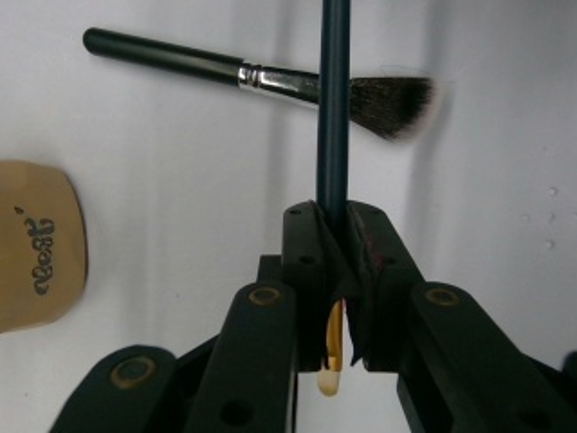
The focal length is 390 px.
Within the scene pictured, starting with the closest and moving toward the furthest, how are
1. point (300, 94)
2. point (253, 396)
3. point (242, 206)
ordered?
point (253, 396) < point (300, 94) < point (242, 206)

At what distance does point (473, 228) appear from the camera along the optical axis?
167 millimetres

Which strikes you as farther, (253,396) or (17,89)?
(17,89)

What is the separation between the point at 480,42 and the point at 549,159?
5.5cm

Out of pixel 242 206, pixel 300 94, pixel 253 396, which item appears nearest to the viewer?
pixel 253 396

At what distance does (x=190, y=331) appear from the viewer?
197 mm

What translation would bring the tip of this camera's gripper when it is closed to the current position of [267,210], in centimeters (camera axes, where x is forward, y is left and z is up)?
(6.7, 2.0, 1.1)

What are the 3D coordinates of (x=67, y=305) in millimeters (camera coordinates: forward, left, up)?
(188, 106, -43)

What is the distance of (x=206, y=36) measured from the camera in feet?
0.561

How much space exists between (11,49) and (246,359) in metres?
0.207

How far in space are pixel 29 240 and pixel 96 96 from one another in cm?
7.3

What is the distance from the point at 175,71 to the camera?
0.168 metres

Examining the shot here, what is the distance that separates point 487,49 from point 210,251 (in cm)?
14.8

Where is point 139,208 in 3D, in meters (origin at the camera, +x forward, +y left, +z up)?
(0.190, 0.072, 0.004)

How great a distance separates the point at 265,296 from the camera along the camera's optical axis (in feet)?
0.234

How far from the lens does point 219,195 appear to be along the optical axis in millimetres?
183

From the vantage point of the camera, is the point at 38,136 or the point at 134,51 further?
the point at 38,136

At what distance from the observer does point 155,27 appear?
174mm

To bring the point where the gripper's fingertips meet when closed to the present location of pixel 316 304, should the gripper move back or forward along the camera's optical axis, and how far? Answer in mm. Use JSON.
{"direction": "back", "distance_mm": 37}

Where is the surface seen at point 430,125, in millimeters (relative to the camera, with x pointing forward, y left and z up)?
(163, -59, 38)

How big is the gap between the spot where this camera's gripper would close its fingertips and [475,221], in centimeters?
8.7

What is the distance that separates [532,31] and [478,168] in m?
0.056

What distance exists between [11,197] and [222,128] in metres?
0.089

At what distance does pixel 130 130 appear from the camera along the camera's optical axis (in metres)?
0.184

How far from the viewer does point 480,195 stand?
0.540 ft

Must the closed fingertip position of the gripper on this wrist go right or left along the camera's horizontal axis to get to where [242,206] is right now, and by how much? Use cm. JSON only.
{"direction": "left", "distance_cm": 3.2}
